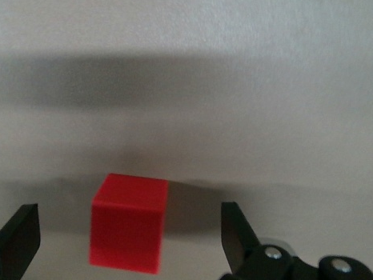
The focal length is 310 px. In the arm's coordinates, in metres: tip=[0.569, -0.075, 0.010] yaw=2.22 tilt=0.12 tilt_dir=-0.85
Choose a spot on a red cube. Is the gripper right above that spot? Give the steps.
Red cube: pixel (129, 234)
Where the gripper would land: (130, 208)
Offset right in the picture ≈ 0.003 m
Offset up in the picture ≈ -0.001 m
Picture right, in the arm's axes = (cos(yaw), sin(yaw)) = (cos(2.22), sin(2.22)) = (-0.605, 0.797)
Picture up, in the arm's axes = (-sin(yaw), cos(yaw)) = (-0.797, -0.605)
Move = offset right * picture right + offset up * picture up = 0.003 * (-0.605, 0.797) + (-0.001) * (-0.797, -0.605) = (-0.001, 0.003) m
New position = tip + move = (0.569, -0.075) + (-0.001, 0.003) = (0.568, -0.072) m
Length of the move = sqrt((-0.001)^2 + 0.003^2) = 0.003 m
Lined up (within 0.02 m)? 0.003 < 0.02, so yes
